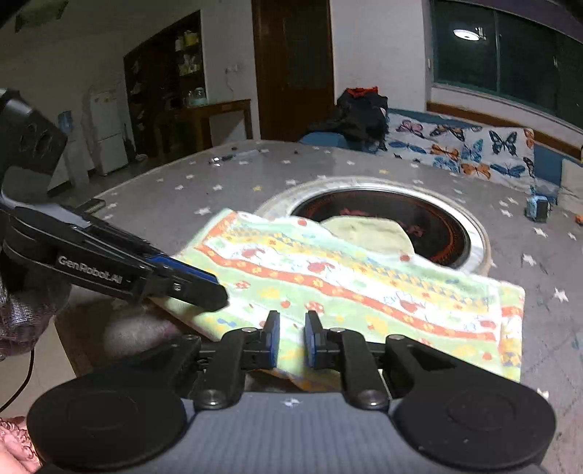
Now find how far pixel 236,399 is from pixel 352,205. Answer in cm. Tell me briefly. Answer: The estimated distance from pixel 236,399 to pixel 352,205 is 36.5 cm.
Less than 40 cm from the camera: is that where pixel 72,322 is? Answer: Yes.
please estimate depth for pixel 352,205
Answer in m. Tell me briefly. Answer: The range from the camera to pixel 352,205 is 0.390 m.
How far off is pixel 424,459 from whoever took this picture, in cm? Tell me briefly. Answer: Seen from the camera, pixel 424,459 lies at a depth of 3.4 cm.
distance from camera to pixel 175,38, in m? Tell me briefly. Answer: From the lens, pixel 175,38 is about 2.612 m away.
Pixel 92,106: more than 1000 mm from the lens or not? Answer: Yes.
